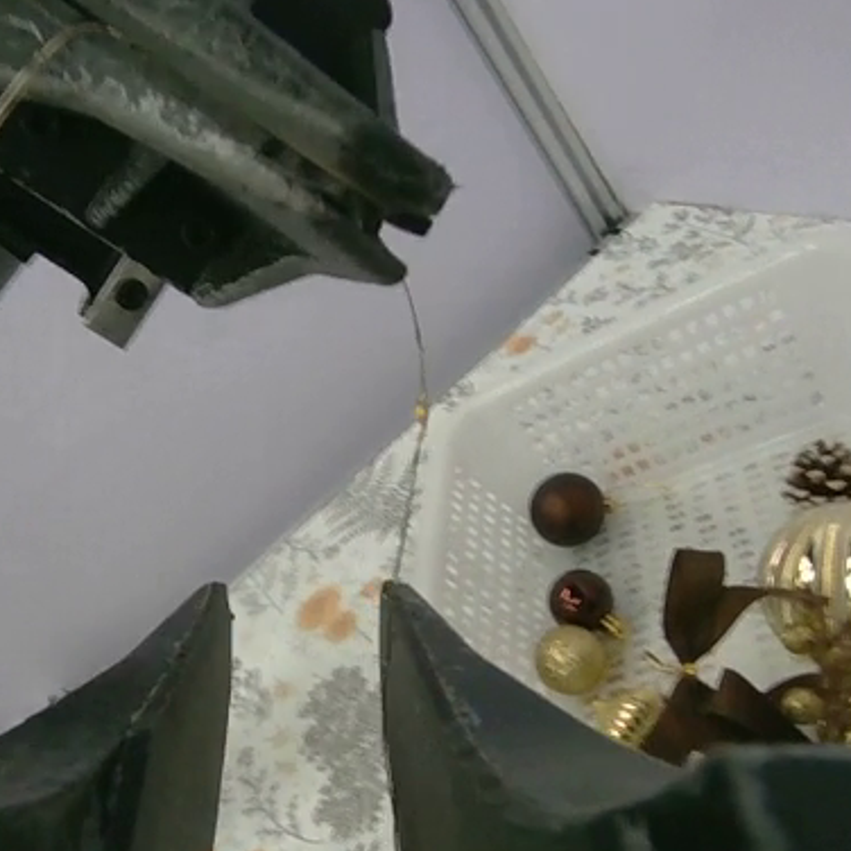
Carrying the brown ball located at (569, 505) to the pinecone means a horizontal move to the right in the frame.
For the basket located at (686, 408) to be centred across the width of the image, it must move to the left.
